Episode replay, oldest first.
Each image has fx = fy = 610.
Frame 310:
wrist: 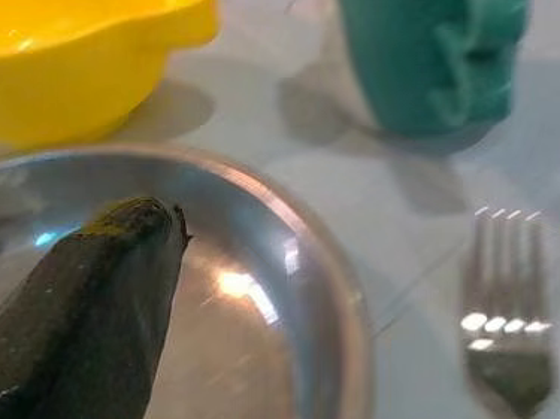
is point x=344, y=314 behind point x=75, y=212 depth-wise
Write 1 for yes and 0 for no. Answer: 0
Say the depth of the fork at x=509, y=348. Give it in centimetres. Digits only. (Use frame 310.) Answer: 16.4
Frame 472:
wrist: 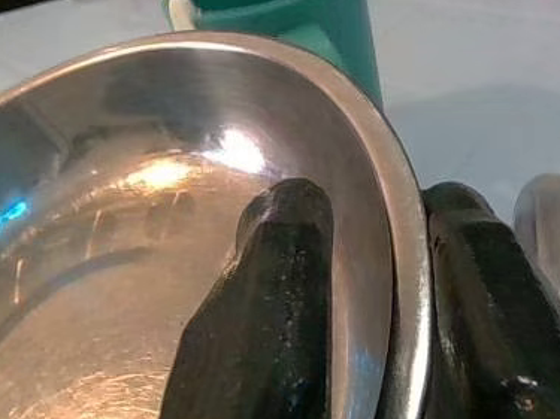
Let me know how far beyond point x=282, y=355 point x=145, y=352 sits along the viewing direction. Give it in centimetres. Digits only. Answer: 8.5
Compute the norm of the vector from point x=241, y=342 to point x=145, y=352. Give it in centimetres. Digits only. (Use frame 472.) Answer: 9.0
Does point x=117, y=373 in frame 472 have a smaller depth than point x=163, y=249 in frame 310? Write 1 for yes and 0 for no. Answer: 0
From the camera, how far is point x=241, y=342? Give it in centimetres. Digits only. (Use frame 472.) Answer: 6.3
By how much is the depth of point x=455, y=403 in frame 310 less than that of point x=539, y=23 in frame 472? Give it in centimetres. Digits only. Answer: 20.1
